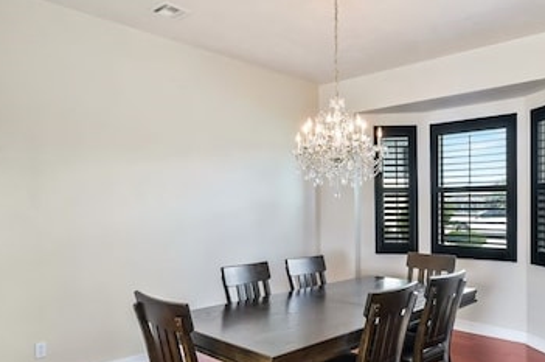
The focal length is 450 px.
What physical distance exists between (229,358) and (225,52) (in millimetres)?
3327

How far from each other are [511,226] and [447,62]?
6.16 feet

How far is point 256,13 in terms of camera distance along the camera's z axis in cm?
376

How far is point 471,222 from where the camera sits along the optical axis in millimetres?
5053

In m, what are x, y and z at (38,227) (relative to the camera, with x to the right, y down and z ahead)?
(-1.79, 0.36, 3.57)

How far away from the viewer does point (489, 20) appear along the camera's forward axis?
3767mm

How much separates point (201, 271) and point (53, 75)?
2174 mm

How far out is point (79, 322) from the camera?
3753 millimetres

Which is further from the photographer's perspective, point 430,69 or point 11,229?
point 430,69

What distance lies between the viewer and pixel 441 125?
17.5ft

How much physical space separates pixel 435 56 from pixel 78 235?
3.88 meters

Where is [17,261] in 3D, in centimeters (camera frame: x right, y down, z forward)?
(-188, 61, 346)

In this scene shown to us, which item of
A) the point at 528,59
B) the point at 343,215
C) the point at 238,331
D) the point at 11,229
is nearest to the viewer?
the point at 238,331

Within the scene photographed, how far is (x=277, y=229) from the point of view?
535 cm

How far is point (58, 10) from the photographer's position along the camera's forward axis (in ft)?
12.3

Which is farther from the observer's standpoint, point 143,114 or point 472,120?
point 472,120

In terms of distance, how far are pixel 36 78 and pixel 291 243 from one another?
10.4 feet

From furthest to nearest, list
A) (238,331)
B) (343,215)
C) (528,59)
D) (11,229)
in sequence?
(343,215) > (528,59) > (11,229) > (238,331)

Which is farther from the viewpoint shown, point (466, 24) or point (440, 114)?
point (440, 114)

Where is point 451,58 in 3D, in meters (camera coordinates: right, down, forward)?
(1.88, -1.28, 4.70)

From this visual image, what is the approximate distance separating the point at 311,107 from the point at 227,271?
3.15 m

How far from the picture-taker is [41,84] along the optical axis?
366cm

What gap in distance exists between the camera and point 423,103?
16.6ft
